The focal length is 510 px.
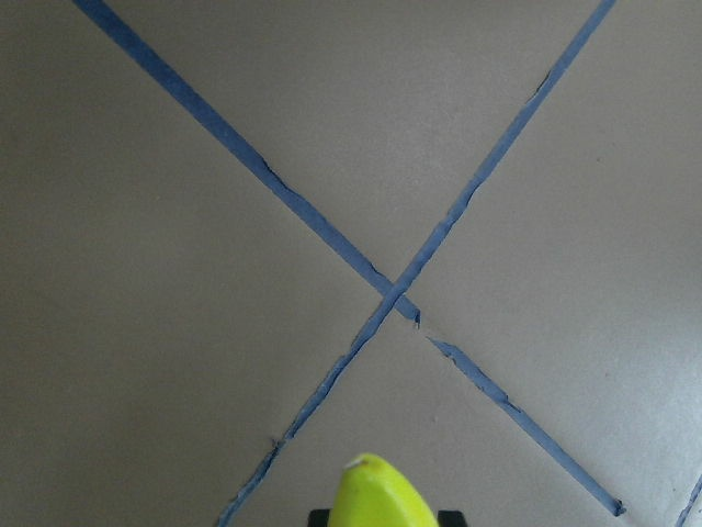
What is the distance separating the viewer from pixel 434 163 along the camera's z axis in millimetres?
316

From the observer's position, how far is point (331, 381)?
29.9 cm

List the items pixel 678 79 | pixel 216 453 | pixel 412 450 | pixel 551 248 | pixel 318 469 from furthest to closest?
1. pixel 678 79
2. pixel 551 248
3. pixel 412 450
4. pixel 318 469
5. pixel 216 453

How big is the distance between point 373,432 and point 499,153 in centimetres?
19.7

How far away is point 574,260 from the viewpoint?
1.239 feet

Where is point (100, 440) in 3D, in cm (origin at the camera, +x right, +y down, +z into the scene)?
(-12.2, 8.5, 24.7)

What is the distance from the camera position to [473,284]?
338 millimetres

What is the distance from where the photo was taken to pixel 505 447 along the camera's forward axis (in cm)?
36.5

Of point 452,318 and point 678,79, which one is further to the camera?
point 678,79

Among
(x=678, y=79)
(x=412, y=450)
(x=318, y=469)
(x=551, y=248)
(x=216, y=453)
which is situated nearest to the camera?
(x=216, y=453)

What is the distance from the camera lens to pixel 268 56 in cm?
26.5

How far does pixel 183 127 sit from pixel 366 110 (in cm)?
10.3

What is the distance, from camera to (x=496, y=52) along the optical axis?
32.8 cm

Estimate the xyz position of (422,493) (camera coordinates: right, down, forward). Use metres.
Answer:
(0.047, 0.150, 0.336)

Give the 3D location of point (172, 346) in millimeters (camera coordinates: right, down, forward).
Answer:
(-90, 40, 258)

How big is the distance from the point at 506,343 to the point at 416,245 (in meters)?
0.103

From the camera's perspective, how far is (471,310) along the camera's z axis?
340mm

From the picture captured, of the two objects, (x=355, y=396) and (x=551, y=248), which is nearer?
(x=355, y=396)

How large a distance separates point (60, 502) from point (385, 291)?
198 millimetres

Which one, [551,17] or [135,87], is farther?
[551,17]

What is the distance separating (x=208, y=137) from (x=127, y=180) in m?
0.044

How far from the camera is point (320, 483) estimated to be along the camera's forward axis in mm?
302

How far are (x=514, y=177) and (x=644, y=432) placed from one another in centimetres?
26.2
